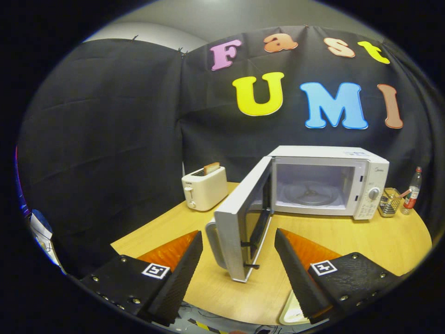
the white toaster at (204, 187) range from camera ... 0.57 meters.
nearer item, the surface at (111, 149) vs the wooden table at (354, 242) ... The wooden table at (354, 242).
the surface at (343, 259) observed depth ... 0.05 meters.
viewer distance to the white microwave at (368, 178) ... 0.28 meters.
